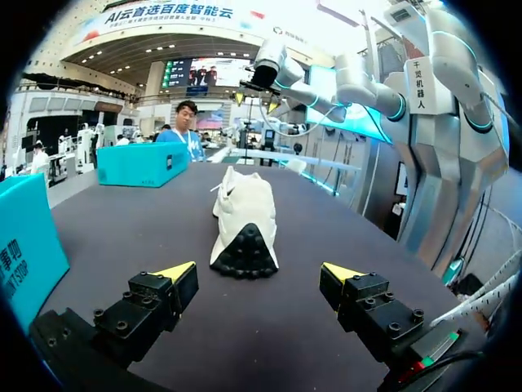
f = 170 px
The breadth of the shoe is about 7.1 cm.
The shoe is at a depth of 18.5 cm.
